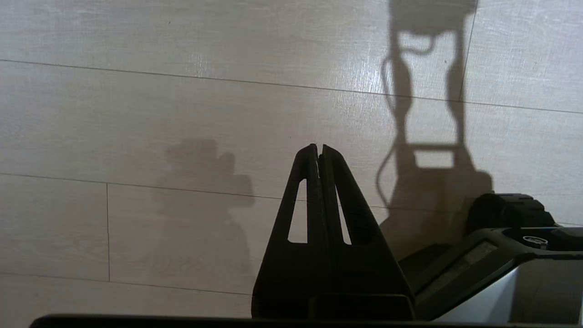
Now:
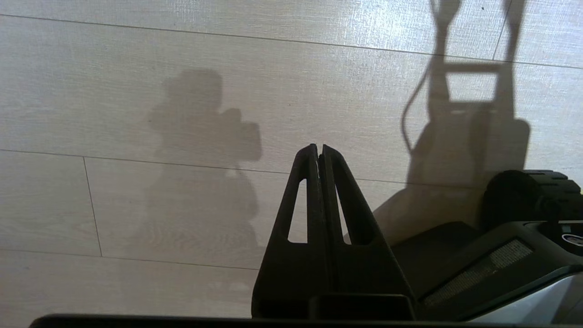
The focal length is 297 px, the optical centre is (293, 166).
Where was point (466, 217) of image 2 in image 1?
[453, 241]
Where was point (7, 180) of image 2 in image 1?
[35, 205]
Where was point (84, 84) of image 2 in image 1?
[116, 120]
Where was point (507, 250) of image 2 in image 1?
[479, 250]
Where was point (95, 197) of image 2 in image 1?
[112, 221]
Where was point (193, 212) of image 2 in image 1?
[201, 236]
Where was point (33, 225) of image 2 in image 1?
[49, 249]
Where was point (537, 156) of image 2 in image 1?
[509, 184]
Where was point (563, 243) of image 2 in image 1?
[522, 241]
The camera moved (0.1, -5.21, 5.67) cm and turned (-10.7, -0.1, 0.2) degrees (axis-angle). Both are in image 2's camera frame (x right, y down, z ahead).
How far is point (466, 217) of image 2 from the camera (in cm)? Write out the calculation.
In image 1: (453, 241)
Lens distortion: small
With the camera's turn undone = (453, 241) rotated by (10.7, 0.1, -0.2) degrees = (449, 184)
Parallax in y = 184 − 217 = -33 px
Pixels from centre = 184 − 166 = 18 px
Depth = (focal length × move down − pixels from centre × move ahead) ÷ parallax = (297 × (-5.21) − 18 × 5.67) ÷ (-33) = (-1547.37 − 102.06) ÷ (-33) = -1649.43 ÷ (-33) = 50.0 cm
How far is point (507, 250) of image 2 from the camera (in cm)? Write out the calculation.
In image 1: (479, 250)
Lens distortion: small
With the camera's turn undone = (479, 250) rotated by (10.7, 0.1, -0.2) degrees = (474, 192)
Parallax in y = 192 − 250 = -58 px
Pixels from centre = 192 − 166 = 26 px
Depth = (focal length × move down − pixels from centre × move ahead) ÷ parallax = (297 × (-5.21) − 26 × 5.67) ÷ (-58) = (-1547.37 − 147.42) ÷ (-58) = -1694.79 ÷ (-58) = 29.2 cm
